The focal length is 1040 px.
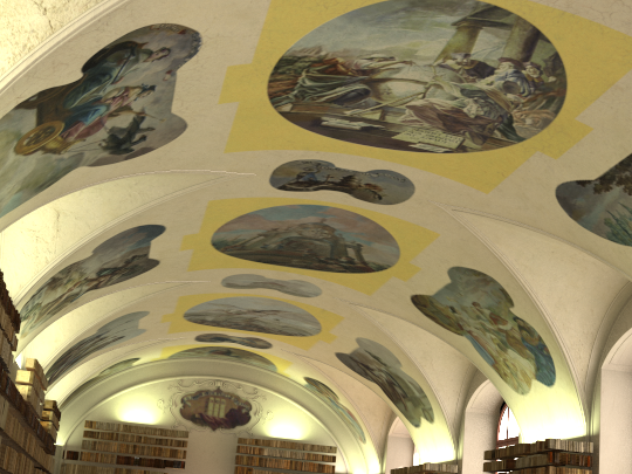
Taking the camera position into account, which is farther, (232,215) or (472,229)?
(232,215)

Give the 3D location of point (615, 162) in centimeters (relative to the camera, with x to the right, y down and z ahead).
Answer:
(403, -101, 1392)

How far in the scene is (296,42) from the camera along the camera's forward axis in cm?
1240

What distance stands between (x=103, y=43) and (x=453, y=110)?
17.2 feet

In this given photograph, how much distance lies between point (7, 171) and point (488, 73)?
597 cm

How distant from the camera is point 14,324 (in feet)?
55.2

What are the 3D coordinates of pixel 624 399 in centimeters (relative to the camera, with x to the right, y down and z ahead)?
(582, 307, 1935)

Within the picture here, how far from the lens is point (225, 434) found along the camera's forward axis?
35.4m

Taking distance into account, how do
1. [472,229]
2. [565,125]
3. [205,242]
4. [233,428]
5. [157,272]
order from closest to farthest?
[565,125] → [472,229] → [205,242] → [157,272] → [233,428]

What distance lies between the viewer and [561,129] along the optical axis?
1380 centimetres

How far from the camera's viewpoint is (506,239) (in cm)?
1806

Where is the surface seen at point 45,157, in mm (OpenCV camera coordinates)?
(-3332, -975, 12908)

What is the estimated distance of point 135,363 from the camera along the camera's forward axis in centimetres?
3488

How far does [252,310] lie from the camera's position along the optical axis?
27986 millimetres

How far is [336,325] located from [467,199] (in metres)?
11.0

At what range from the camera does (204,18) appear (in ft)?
37.0

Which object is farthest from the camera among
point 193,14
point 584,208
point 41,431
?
point 41,431

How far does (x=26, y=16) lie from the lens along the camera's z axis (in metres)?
10.1

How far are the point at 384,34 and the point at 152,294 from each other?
13.8m

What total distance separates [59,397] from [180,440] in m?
4.27

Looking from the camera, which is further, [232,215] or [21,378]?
[21,378]

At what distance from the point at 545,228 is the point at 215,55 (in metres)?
6.79

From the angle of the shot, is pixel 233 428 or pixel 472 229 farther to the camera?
pixel 233 428
